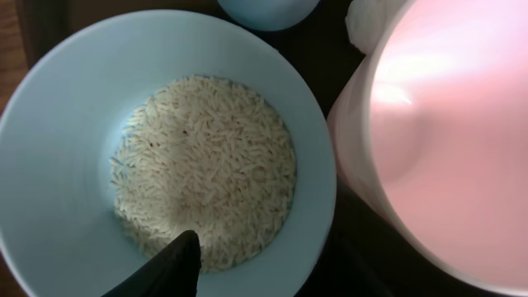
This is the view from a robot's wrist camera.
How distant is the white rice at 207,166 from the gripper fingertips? I'd put it at 0.050 m.
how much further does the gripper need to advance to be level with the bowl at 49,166 Approximately 0.023 m.
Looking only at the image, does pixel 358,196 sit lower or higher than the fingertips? Pixel 358,196 is higher in the image.
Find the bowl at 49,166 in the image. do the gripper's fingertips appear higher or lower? In the image, the gripper's fingertips appear lower than the bowl at 49,166.
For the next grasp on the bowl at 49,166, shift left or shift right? Left for the bowl at 49,166.
